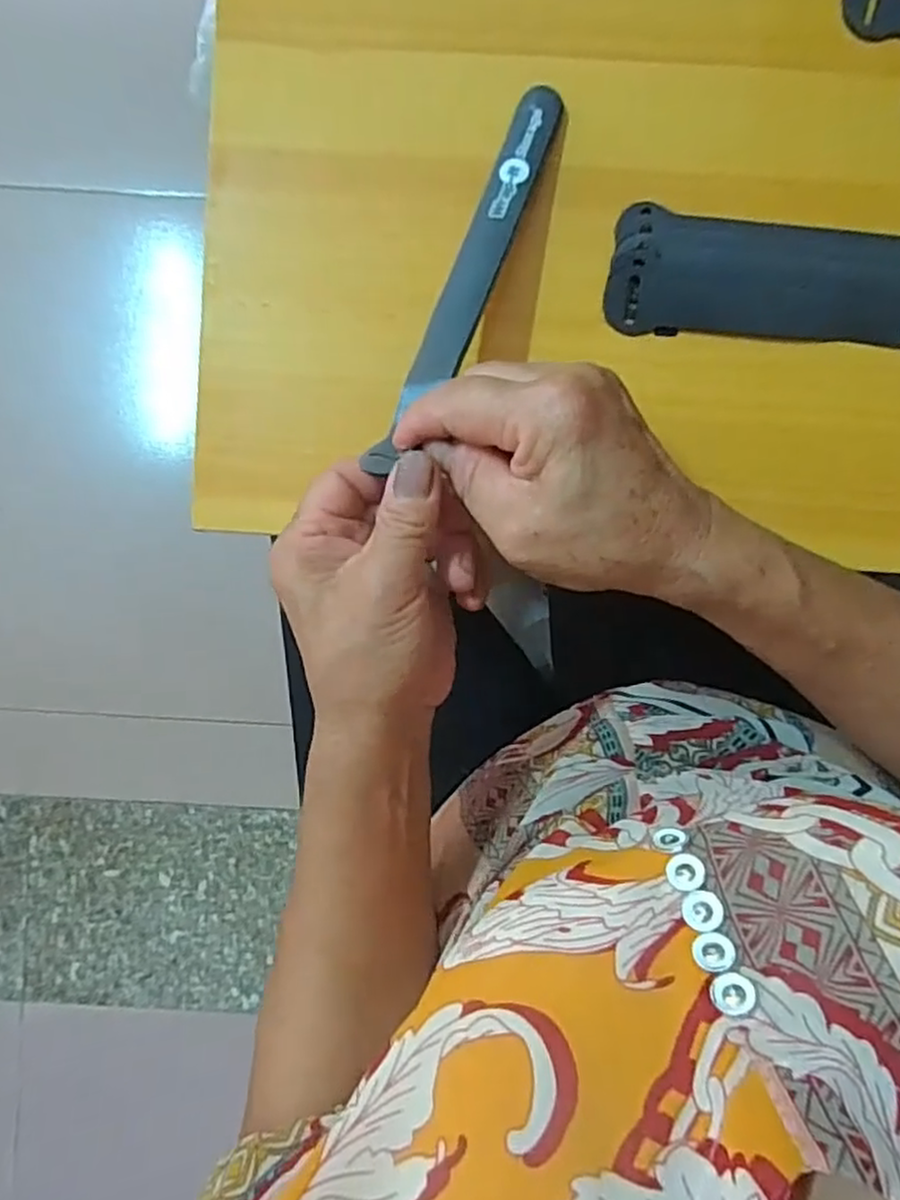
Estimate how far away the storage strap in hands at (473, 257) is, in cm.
29.7
